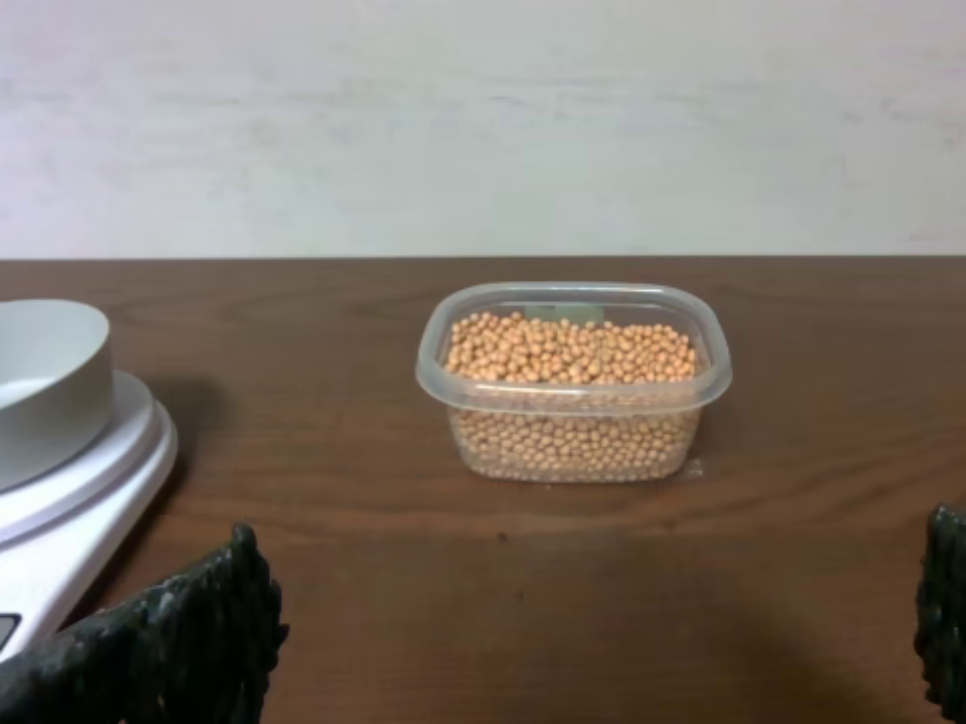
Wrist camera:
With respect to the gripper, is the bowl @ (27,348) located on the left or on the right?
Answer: left
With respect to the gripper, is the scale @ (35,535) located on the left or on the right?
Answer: left
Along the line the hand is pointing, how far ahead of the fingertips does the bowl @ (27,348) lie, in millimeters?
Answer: about 223 millimeters
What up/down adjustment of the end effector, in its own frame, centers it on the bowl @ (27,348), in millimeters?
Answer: down 59 millimeters
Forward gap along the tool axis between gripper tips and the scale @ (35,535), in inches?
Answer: about 5.8 inches
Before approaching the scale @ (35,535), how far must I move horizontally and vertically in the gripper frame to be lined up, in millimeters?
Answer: left 235 millimeters, down 113 millimeters
